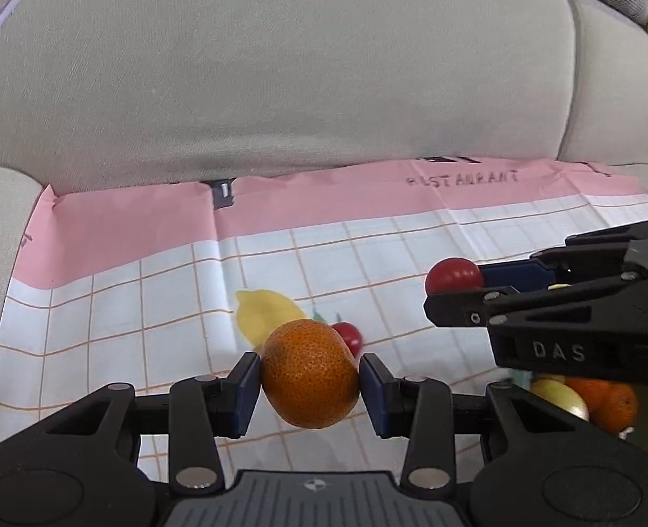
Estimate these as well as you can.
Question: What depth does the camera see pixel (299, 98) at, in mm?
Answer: 395 mm.

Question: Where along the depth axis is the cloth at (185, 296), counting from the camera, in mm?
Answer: 292 mm.

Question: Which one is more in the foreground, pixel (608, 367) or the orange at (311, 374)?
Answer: Pixel (608, 367).

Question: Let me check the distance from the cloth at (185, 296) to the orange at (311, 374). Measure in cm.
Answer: 18.9 cm.

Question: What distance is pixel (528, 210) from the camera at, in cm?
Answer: 41.3 cm.

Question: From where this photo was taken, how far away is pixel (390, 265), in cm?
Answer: 33.5 cm.

